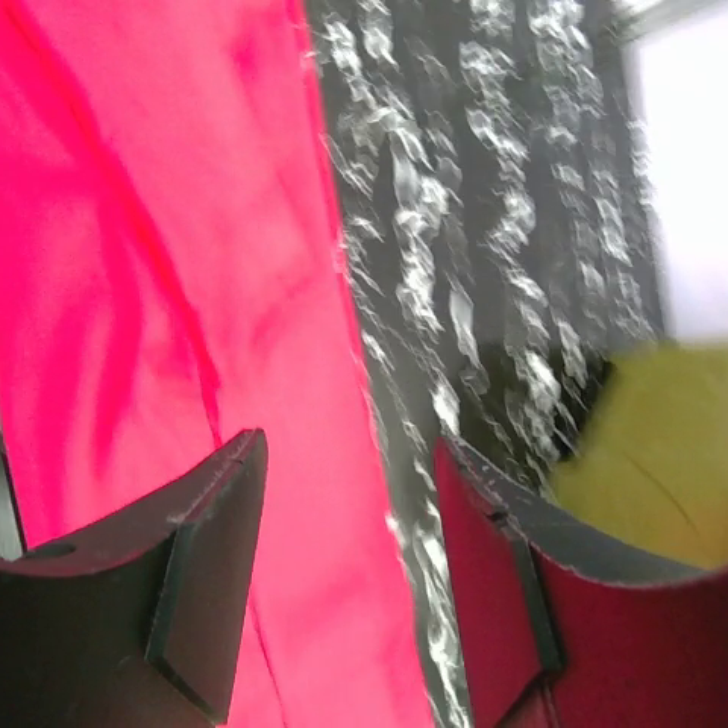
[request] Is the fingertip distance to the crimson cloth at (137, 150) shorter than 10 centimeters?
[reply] No
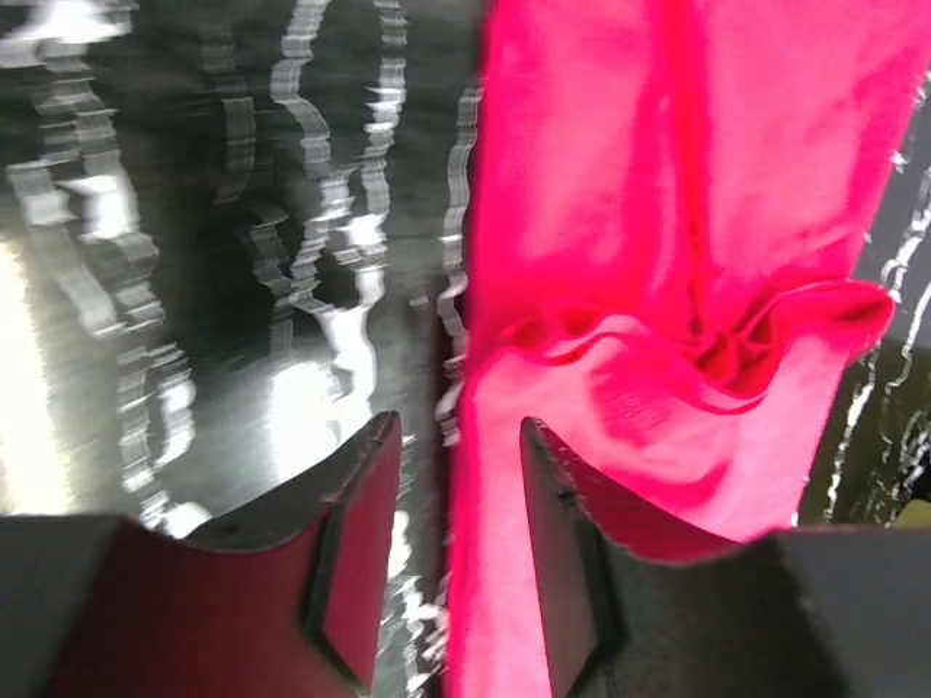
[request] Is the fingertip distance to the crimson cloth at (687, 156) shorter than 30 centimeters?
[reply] Yes
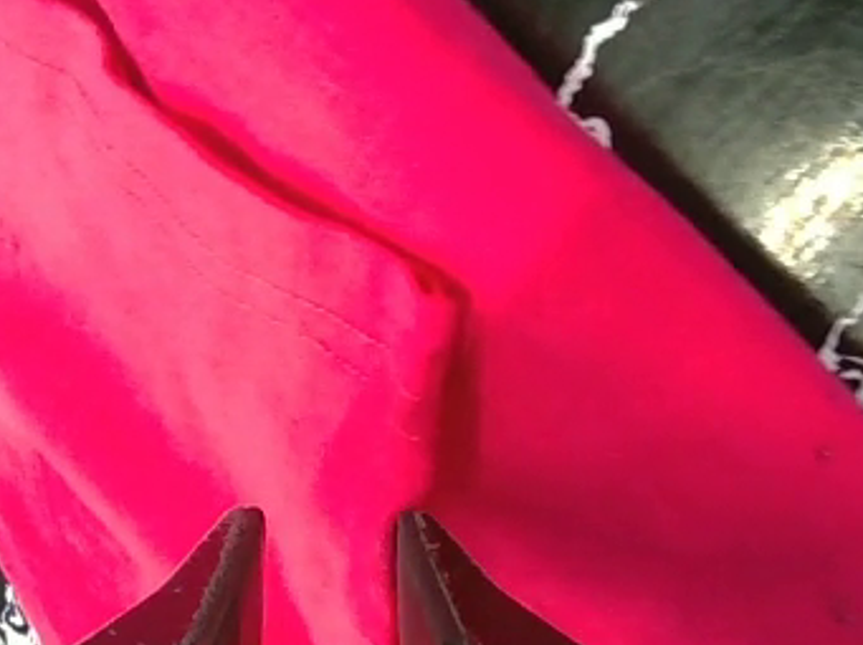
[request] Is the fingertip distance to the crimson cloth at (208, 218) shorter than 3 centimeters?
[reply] No
